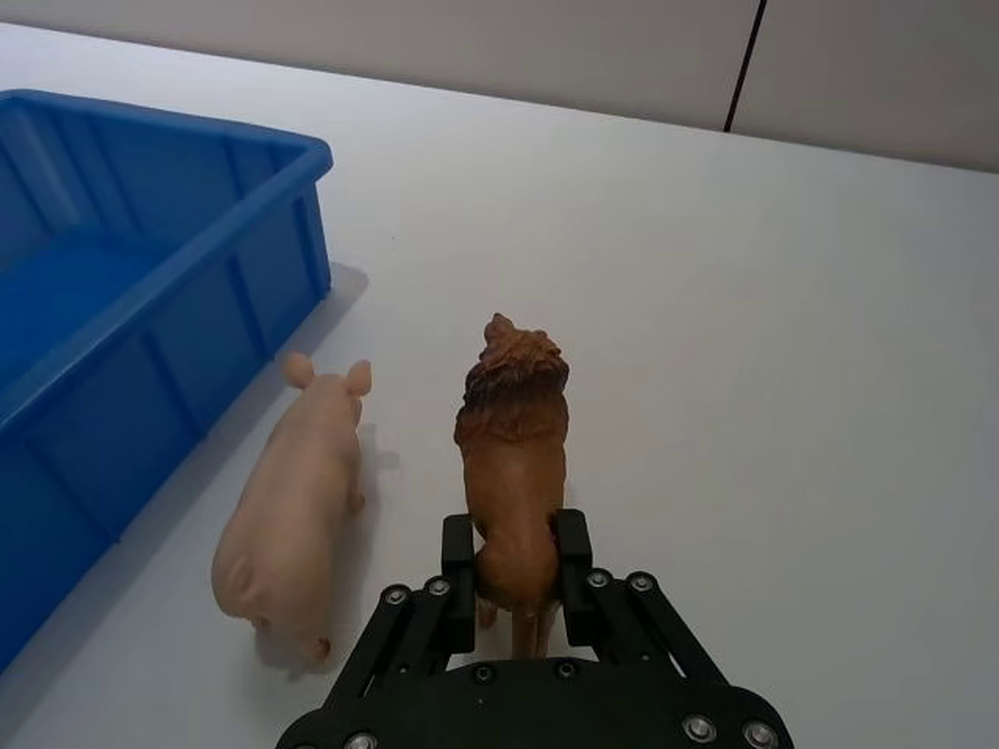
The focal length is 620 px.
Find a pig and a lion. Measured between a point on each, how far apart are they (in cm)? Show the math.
Pig: at (295, 484), depth ≈ 16.9 cm
Lion: at (512, 451), depth ≈ 16.5 cm
Difference across the image ≈ 6.0 cm
Depth difference = 16.9 - 16.5 = 0.4 cm
Total distance = √(difference across the image² + depth difference²) = √(6.0² + 0.4²) = 6.0 cm
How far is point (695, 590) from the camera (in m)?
0.205
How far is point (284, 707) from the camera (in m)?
0.176
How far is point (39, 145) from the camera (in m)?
0.306
